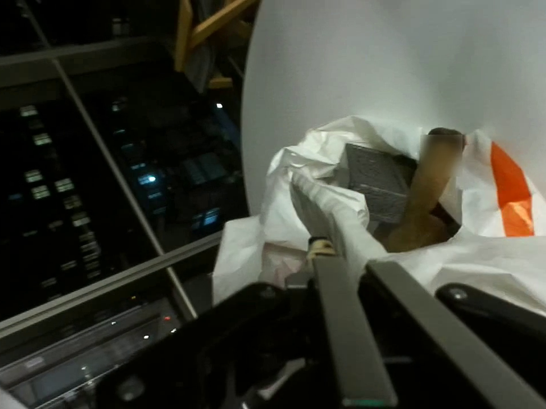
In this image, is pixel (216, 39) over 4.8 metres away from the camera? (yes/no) No.
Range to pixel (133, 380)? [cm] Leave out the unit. 8.1
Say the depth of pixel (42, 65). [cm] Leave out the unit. 288.5
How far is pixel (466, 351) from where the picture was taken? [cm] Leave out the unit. 9.0
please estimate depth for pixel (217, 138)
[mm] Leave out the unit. 2920
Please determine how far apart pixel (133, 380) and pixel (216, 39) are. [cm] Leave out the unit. 205.7
